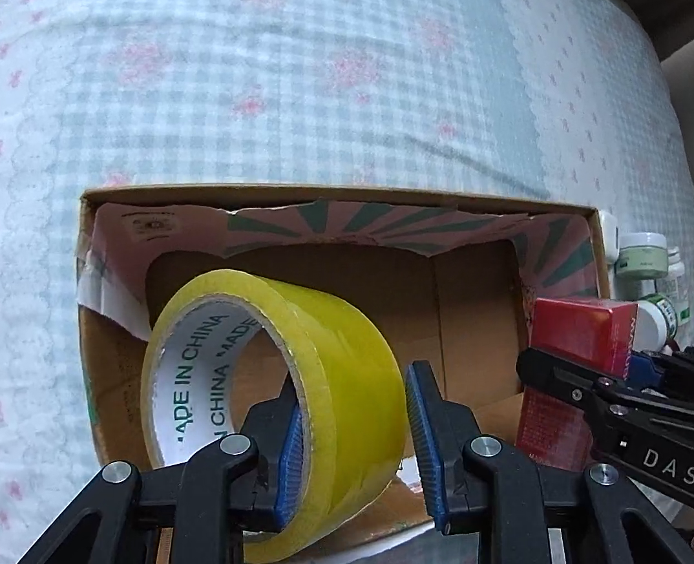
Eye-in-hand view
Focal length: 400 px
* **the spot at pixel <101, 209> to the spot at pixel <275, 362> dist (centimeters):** 15
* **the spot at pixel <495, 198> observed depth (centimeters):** 21
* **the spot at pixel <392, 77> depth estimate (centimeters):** 31
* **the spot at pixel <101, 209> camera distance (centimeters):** 14
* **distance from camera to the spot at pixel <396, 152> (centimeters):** 30
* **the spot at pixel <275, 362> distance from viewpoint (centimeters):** 25
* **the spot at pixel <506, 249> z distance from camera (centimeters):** 33
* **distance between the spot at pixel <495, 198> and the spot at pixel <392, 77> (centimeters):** 16
